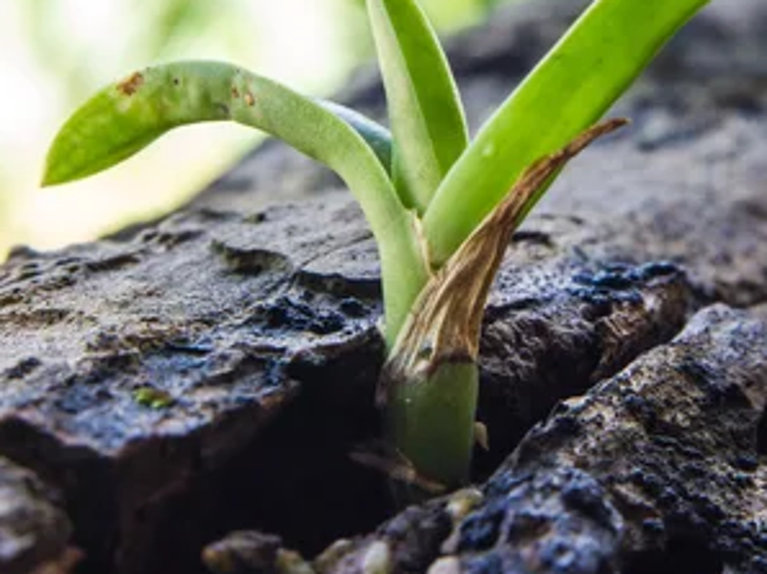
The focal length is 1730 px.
What's the distance to the dried leaf sheath at column 472, row 276 from the camera position?
1. 138 mm
2. 74 mm
3. 258 mm
4. 40 mm
-> 1
Need depth of the tiny green sprout at column 546, row 111 from the camera.
1. 141 mm
2. 407 mm
3. 240 mm
-> 1
I'd like the distance from the camera to the plant stem at column 436, row 420.
1. 68 mm
2. 141 mm
-> 2
How much distance separates the camera from the point at column 235, row 104?
1. 73 mm
2. 146 mm
-> 2
Give an estimate of the distance between the dried leaf sheath at column 472, row 276 and the plant stem at column 436, row 420.
-> 13 mm.
Would you say the point at column 348, row 415 lies more than 60 mm from where the camera is?
1. Yes
2. No
-> 1
